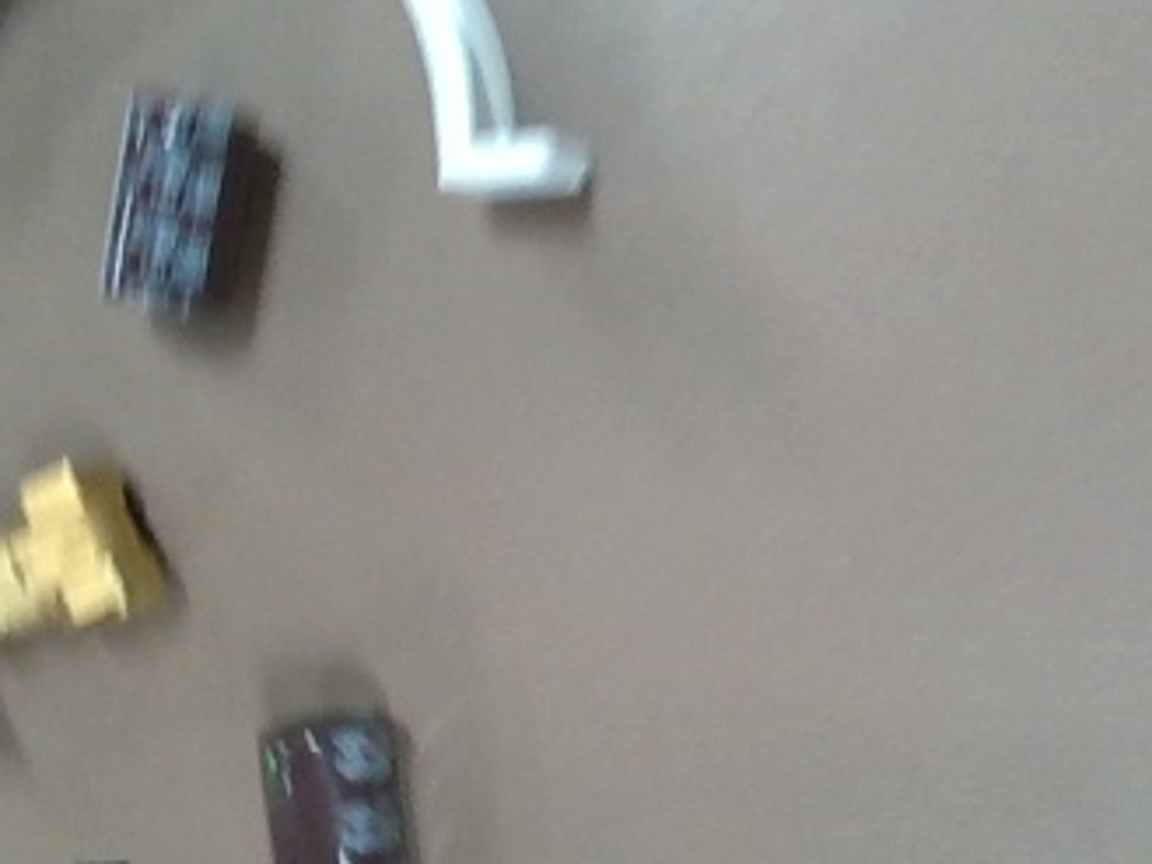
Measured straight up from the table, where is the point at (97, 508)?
17 millimeters
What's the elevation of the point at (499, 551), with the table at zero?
0 millimeters
